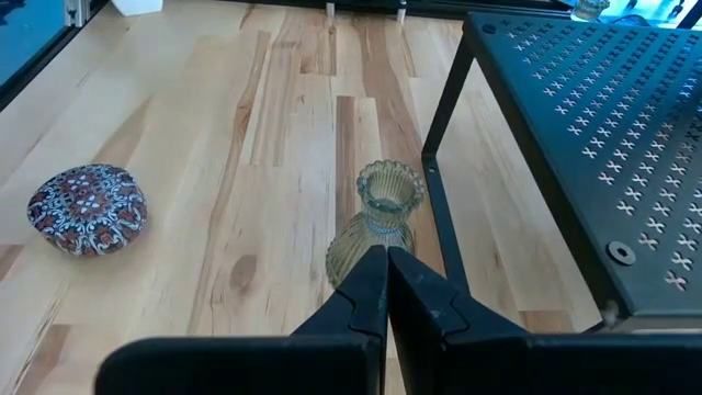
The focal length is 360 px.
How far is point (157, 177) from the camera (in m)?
0.300
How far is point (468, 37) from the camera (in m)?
0.243
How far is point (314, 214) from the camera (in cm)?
29.1
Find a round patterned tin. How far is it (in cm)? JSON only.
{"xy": [86, 207], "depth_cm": 22.6}
